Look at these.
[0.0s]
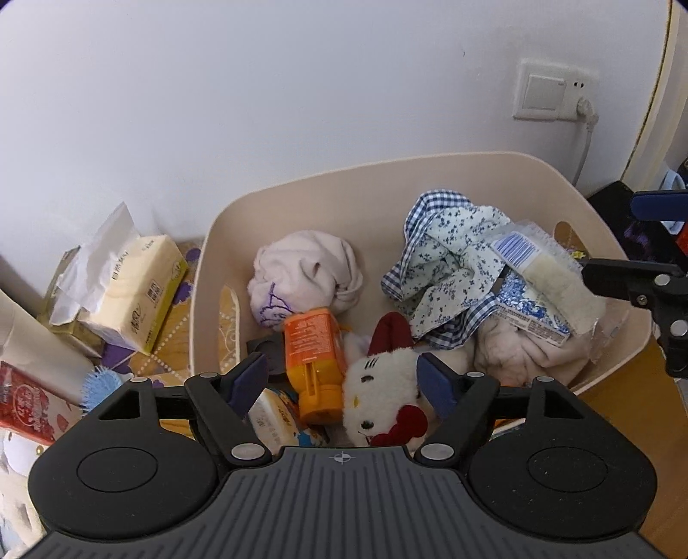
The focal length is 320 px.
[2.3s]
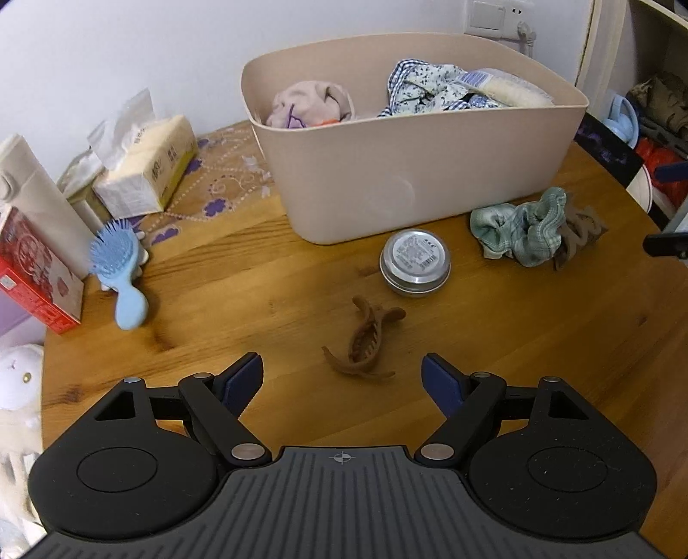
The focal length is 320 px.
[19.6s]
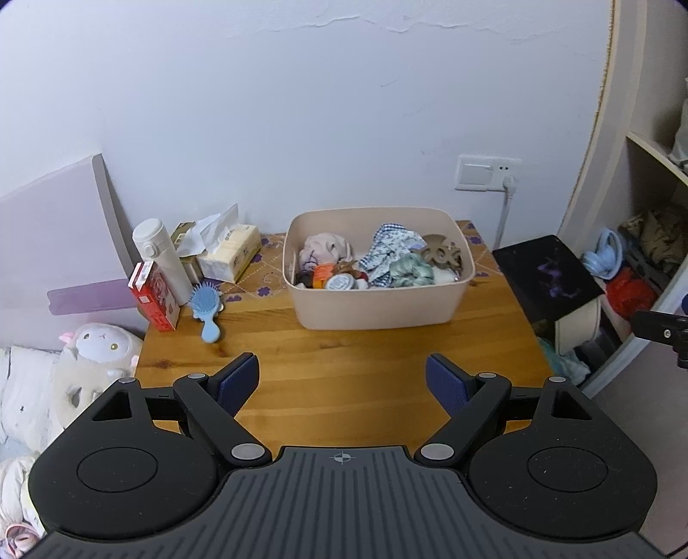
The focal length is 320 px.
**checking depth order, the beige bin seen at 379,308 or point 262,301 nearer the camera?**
beige bin seen at 379,308

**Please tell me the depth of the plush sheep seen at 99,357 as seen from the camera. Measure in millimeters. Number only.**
535

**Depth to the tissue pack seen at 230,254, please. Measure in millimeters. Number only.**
591

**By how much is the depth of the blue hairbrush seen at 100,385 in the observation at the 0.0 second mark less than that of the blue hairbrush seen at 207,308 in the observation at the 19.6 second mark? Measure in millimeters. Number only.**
308

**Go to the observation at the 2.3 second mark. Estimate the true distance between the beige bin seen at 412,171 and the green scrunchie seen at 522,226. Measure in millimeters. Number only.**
110

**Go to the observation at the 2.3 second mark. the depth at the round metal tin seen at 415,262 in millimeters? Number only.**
231

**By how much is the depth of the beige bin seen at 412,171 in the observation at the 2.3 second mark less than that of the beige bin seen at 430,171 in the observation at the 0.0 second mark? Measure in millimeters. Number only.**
45

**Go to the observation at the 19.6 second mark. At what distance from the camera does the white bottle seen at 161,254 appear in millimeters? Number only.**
491

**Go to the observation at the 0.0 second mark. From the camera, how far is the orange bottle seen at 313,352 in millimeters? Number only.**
222

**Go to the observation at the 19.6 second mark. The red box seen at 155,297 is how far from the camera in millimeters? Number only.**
483

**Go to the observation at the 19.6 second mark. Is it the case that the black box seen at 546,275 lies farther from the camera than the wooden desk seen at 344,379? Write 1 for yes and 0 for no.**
1

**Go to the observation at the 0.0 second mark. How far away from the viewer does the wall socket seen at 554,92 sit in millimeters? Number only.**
299

